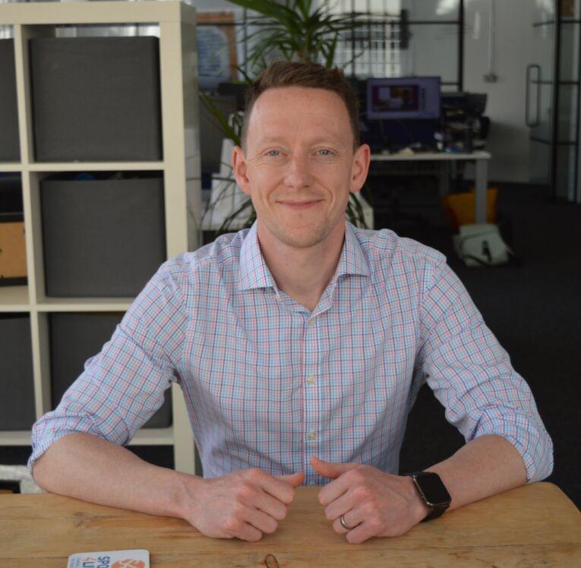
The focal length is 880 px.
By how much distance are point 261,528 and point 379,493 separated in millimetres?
173

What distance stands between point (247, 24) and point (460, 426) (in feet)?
7.95

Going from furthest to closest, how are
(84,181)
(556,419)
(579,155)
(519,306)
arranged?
(579,155) → (519,306) → (556,419) → (84,181)

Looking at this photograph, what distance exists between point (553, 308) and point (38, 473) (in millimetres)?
4519

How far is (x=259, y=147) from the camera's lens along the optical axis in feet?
5.19

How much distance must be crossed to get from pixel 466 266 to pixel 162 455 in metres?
3.81

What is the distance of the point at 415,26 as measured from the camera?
10812 millimetres

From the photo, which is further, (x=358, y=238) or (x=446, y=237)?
(x=446, y=237)

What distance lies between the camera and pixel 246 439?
5.32ft

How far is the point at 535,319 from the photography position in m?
5.21

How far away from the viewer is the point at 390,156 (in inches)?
279

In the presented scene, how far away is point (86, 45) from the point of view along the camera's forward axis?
2.49 meters

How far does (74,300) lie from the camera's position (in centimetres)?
267

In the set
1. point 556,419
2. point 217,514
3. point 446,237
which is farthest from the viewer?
point 446,237

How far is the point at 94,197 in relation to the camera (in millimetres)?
2602

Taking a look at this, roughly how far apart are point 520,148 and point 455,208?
4203mm

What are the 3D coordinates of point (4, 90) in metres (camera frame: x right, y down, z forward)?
(-0.84, -0.57, 2.60)

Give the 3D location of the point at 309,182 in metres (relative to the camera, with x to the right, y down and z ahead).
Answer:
(0.03, -0.18, 1.56)

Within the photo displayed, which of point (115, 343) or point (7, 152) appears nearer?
point (115, 343)

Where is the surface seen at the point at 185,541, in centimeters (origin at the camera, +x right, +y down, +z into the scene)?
(-14, 34, 118)

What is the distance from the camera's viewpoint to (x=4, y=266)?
281 cm

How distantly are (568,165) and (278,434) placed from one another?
8.98m

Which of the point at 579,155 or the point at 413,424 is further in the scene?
the point at 579,155
